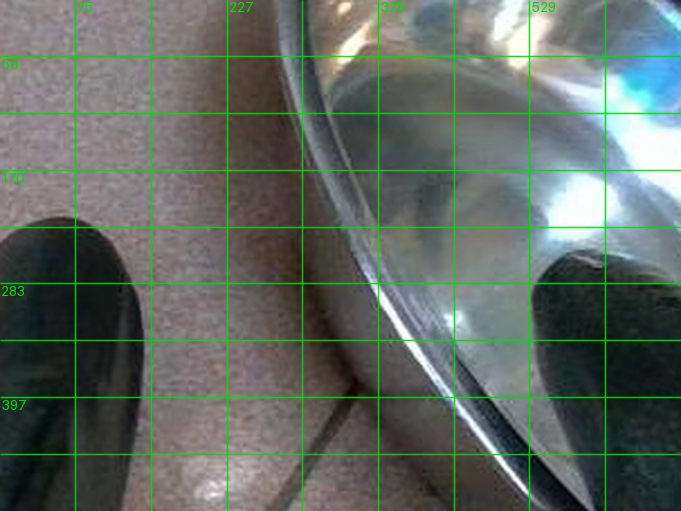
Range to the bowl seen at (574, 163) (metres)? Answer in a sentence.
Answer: The bowl seen at (574, 163) sits about 0.211 m away.
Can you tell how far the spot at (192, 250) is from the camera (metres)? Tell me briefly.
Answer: 0.134 m or so.
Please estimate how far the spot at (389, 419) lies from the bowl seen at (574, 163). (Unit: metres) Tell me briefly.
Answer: Just about 0.103 m.
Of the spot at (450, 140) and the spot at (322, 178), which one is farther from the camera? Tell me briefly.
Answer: the spot at (450, 140)
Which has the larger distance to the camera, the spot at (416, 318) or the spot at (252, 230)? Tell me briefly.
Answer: The spot at (252, 230), by depth.
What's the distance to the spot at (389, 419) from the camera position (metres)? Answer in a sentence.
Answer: It's 0.130 m away.
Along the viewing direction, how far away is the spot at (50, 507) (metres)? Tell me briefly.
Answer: 0.065 m or so.
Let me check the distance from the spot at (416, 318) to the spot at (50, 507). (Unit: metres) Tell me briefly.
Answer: Around 0.055 m.
